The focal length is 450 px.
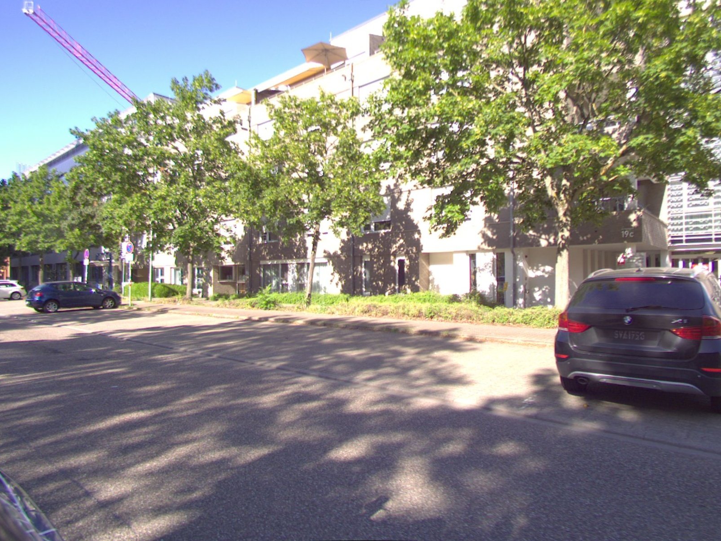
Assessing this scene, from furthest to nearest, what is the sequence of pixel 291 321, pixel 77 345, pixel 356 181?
pixel 356 181 → pixel 291 321 → pixel 77 345

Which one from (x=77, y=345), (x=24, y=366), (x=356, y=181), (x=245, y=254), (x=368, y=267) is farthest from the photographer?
(x=245, y=254)

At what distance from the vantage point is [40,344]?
37.1 ft

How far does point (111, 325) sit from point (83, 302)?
26.6 feet

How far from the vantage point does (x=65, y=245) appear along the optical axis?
32.7m

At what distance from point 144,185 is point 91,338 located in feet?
41.6

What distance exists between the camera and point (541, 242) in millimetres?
16910

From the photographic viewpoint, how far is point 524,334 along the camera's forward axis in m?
9.95

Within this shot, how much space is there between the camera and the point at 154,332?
43.6 ft

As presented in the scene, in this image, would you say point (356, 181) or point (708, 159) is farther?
point (356, 181)

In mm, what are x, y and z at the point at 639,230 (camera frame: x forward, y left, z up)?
(14795, -9276, 1310)

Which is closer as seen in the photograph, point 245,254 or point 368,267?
point 368,267

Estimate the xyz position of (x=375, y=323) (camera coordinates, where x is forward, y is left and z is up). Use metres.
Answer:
(13.05, -0.43, -1.49)

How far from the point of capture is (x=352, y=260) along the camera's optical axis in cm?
2325

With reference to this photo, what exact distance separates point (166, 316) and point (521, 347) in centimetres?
1502

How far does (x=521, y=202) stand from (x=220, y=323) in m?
10.7

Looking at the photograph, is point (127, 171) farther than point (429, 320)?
Yes

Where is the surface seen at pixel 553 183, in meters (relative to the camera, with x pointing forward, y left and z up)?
(13.33, -5.77, 2.52)

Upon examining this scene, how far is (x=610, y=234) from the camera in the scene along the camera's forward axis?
50.4 feet

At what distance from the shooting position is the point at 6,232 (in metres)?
37.7

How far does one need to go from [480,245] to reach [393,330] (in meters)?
8.45

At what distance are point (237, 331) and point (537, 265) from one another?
469 inches

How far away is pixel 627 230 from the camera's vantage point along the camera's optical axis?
49.2 ft
